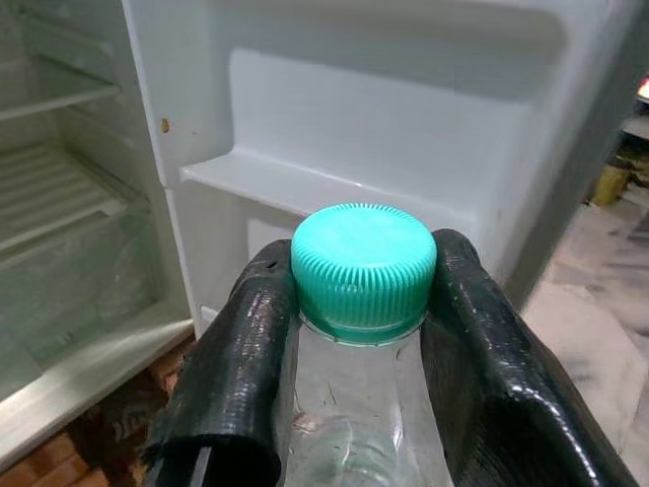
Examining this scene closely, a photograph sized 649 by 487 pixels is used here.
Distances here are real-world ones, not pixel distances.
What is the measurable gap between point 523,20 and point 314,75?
0.191 m

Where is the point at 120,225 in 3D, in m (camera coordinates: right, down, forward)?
(-0.323, -0.023, 0.643)

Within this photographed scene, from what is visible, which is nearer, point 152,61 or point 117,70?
point 152,61

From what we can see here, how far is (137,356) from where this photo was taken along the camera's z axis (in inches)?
27.54

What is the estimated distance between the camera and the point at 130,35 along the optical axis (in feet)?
1.139

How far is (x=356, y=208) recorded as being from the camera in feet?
0.317

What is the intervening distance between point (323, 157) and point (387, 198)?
3.24 inches

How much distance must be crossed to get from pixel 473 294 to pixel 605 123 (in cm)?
26.0

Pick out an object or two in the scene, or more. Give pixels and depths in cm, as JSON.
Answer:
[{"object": "ribbed teal cap", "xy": [362, 267], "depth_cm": 7.6}]

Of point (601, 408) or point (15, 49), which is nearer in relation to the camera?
point (15, 49)

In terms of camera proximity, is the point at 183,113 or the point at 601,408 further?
the point at 601,408

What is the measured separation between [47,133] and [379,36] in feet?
2.231

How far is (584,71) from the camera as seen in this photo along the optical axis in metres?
0.225

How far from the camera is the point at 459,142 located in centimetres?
35.9

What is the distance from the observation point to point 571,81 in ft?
0.766

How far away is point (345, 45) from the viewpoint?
36.2 cm

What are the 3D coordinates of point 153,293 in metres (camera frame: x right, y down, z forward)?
(-0.326, 0.102, 0.776)

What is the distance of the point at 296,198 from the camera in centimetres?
41.4
